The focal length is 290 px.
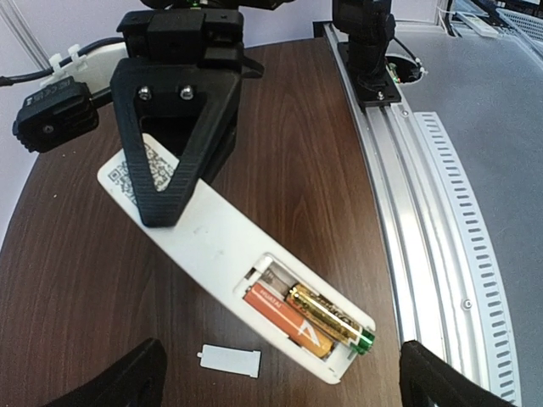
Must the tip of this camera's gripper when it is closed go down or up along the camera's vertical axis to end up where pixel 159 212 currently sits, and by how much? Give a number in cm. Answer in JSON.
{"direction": "up", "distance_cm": 5.3}

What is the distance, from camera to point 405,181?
0.328m

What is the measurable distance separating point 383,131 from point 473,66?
0.294 m

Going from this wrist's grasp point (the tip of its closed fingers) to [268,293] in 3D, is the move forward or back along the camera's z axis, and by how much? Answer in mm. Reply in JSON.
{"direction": "forward", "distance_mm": 23}

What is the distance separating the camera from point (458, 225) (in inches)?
11.22

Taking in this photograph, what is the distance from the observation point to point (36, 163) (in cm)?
50.2

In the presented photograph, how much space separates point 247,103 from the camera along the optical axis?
1.457 ft

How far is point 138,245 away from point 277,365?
0.229 m

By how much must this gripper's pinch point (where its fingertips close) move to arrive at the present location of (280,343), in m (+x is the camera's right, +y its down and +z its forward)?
(0.000, 0.001, 0.016)

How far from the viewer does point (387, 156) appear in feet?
1.145

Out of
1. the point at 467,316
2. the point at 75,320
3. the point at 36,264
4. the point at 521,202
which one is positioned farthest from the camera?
the point at 36,264

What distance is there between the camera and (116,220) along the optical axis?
368mm

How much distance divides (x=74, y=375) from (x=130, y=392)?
0.334 metres

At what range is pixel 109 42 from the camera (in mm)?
128

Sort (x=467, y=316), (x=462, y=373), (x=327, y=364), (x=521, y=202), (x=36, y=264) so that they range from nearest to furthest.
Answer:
(x=327, y=364) → (x=462, y=373) → (x=467, y=316) → (x=521, y=202) → (x=36, y=264)

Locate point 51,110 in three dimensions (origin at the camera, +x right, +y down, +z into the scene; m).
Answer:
(-0.128, -0.057, 0.119)

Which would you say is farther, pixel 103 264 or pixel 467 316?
pixel 103 264

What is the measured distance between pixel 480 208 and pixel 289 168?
0.250 m

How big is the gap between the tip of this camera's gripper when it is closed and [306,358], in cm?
2.1

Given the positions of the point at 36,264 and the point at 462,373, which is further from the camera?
the point at 36,264

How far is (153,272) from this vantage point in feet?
1.049

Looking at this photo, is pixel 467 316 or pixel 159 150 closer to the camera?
pixel 159 150

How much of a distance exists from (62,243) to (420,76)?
2.176 feet

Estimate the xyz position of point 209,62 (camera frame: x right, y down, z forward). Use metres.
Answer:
(-0.033, -0.073, 0.123)

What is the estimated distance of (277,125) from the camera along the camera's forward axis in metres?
0.407

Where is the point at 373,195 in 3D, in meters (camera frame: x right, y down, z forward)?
(0.114, -0.020, 0.330)

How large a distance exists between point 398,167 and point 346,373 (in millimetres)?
249
